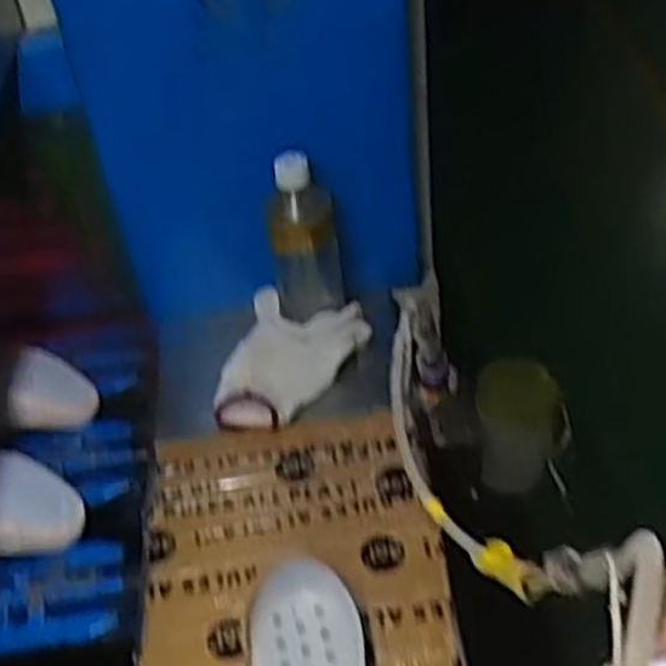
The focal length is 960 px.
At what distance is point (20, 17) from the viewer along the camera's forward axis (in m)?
0.749

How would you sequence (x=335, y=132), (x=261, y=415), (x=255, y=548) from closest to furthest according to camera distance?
(x=255, y=548), (x=261, y=415), (x=335, y=132)

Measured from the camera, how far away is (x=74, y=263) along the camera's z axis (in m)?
1.024

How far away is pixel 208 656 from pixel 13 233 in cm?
48.5

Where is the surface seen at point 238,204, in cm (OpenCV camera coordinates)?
(-9.7, -13.2, 98.2)

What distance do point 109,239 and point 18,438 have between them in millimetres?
252

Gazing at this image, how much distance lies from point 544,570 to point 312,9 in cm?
50.2

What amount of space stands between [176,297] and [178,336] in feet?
0.354

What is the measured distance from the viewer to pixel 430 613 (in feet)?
2.255

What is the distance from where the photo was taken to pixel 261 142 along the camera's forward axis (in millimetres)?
922

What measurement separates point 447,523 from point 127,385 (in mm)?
464

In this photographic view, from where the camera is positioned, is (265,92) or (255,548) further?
(265,92)

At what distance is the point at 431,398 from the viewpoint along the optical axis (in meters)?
0.837

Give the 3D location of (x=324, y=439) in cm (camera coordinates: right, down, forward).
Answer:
(-0.7, 9.0, 80.8)

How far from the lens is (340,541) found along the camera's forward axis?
738 mm

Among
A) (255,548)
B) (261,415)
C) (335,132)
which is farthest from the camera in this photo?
(335,132)

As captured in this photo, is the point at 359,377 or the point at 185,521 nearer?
the point at 185,521

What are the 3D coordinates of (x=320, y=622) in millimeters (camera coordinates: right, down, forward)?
(-9, 204, 670)

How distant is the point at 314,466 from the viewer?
79.0 cm

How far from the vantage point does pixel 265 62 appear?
0.815m

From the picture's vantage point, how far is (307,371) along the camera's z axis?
0.836m

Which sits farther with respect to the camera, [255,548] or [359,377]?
[359,377]

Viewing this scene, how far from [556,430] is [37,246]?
1.805 ft
